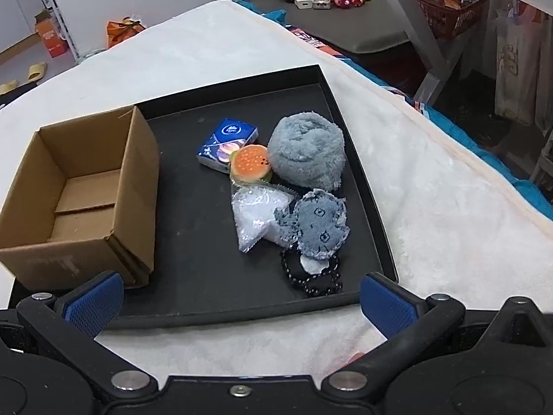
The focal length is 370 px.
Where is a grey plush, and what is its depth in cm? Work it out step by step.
Position in the image: (305, 145)
Opposite edges: (269, 141), (344, 157)
Apparent size = sqrt((344 - 269)**2 + (157 - 141)**2) = 77 px
Real size ~ 7.5 cm
Depth = focal length * real size / apparent size = 370 * 7.5 / 77 = 36.0 cm
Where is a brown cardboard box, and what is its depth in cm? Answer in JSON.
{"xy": [77, 214], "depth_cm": 40.9}
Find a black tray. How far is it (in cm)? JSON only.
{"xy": [204, 281], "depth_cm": 33.8}
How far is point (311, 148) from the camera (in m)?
0.34
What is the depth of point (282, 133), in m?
0.36
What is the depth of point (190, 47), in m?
0.65
